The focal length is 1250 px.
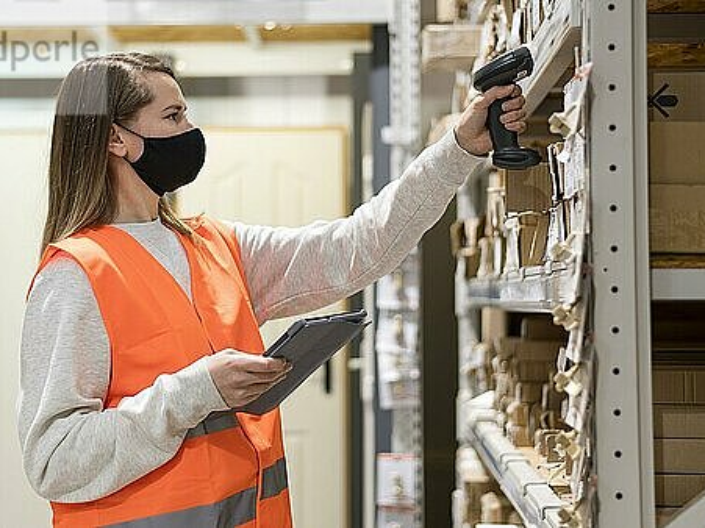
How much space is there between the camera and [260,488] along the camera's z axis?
73.6 inches

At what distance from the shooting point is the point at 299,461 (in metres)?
2.57

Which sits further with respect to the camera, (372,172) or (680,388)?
(372,172)

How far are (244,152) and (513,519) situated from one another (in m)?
0.93

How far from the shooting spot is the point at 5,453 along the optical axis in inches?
93.9

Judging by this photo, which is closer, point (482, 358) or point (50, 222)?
point (50, 222)

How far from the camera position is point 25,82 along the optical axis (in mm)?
2375

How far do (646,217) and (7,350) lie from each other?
4.70ft

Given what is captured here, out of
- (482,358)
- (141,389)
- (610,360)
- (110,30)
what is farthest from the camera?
(482,358)

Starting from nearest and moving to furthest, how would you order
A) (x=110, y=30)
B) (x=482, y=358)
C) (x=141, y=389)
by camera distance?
(x=141, y=389), (x=110, y=30), (x=482, y=358)

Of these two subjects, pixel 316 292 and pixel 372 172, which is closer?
pixel 316 292

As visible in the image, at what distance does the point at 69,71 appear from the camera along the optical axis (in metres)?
2.29

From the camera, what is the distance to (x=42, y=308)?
1807 mm

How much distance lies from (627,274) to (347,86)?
1.37 meters

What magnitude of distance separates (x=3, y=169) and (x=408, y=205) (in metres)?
0.92

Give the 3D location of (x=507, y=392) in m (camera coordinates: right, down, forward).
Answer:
(0.32, 0.27, 2.60)

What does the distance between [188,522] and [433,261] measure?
1477mm

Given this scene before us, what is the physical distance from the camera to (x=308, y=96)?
2.57 meters

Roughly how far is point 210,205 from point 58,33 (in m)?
0.46

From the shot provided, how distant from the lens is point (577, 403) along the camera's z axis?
4.80 ft

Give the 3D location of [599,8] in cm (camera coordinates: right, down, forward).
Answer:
(28, -29, 141)

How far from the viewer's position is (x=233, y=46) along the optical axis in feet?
8.25

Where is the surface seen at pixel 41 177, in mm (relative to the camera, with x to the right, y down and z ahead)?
(-587, -164, 2352)
